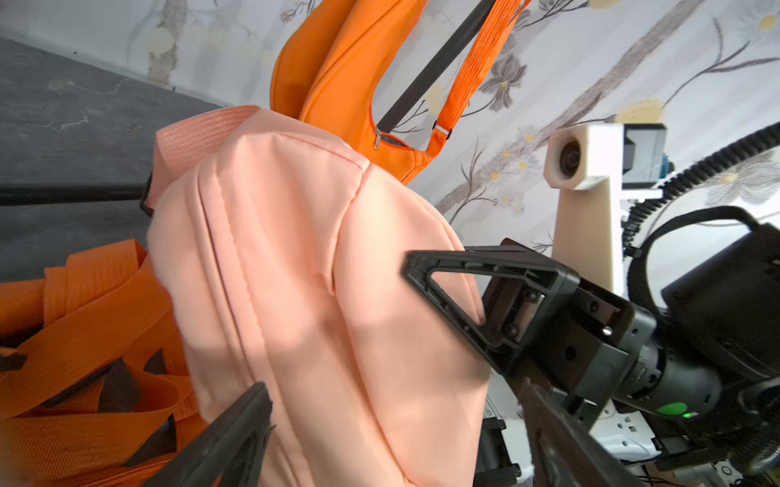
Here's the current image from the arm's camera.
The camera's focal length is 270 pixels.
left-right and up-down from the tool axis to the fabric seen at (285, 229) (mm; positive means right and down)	[-54, -33]
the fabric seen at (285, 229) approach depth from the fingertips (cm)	5.8
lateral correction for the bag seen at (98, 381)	left
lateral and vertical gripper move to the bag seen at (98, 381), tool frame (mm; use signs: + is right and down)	[-223, 91]
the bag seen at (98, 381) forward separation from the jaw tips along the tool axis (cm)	7.5
